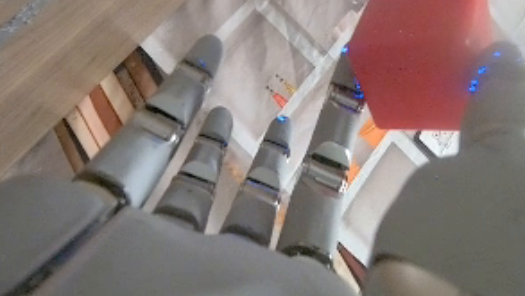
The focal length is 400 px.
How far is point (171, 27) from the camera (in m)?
0.597
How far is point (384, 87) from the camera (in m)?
0.140
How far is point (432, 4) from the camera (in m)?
0.128
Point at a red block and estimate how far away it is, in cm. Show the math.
Location: (421, 36)
Edges: (350, 47), (484, 47)
Apparent span = 484 - 350 = 134 px
Physical span ≈ 4.1 cm
Depth = focal length * physical span / apparent span = 400 * 4.1 / 134 = 12.2 cm
